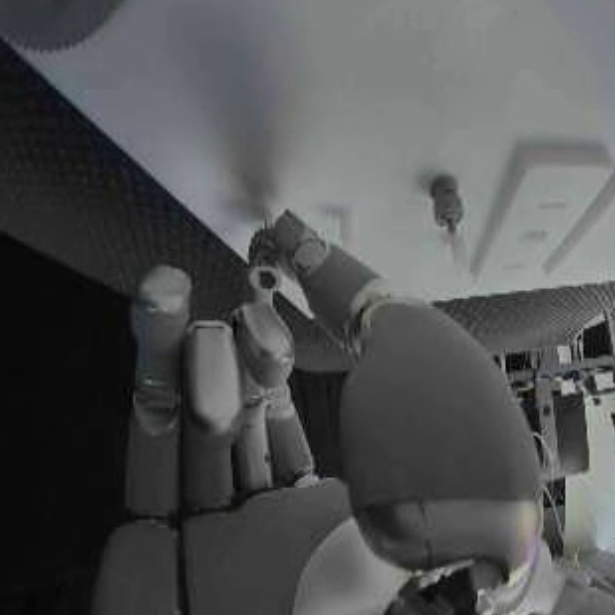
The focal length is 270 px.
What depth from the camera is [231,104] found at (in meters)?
0.087

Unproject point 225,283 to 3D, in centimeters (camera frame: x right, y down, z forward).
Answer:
(-7.1, -1.7, 22.8)

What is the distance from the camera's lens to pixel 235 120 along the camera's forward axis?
0.304ft

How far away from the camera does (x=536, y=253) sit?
0.148 m

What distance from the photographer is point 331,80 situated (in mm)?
79

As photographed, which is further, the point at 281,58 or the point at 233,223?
the point at 233,223

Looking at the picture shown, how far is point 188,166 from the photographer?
11.1 centimetres

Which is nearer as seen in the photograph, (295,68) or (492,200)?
(295,68)

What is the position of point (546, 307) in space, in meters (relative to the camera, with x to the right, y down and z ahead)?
(0.302, -0.005, 0.260)

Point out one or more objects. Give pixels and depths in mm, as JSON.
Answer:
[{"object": "small peg", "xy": [446, 204], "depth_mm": 110}]

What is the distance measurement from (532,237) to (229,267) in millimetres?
214

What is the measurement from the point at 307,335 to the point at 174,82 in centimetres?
31.2

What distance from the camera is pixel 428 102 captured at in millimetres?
82

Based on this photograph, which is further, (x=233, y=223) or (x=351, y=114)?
(x=233, y=223)

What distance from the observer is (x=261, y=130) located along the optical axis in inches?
3.83

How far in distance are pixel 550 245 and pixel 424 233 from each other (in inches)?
3.79

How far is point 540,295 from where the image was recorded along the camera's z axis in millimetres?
230

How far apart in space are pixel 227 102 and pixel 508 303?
1.028 feet
